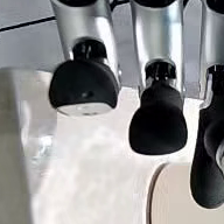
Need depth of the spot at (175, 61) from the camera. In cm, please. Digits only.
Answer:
16.1
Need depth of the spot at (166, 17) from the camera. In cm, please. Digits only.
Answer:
14.7
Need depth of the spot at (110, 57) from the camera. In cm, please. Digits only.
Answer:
14.9
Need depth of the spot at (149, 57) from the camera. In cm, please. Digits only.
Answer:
15.8
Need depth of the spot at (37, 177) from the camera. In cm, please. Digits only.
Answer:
17.9
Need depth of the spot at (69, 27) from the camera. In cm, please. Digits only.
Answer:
14.2
